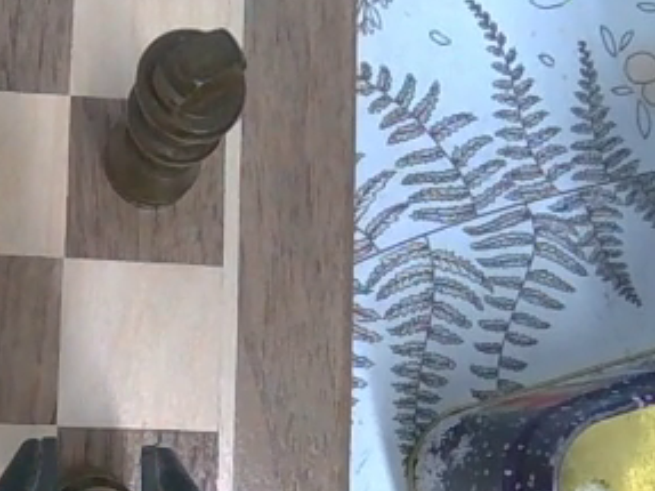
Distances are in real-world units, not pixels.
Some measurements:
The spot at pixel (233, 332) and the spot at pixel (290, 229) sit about 23 mm from each other.
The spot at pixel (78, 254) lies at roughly 177 mm from the camera.
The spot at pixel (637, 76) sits 250 mm from the camera.
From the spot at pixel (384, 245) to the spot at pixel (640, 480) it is 76 mm.
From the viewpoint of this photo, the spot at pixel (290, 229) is 191 mm away.
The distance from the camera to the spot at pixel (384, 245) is 223 mm.
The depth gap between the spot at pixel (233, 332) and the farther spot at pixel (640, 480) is 45 mm.
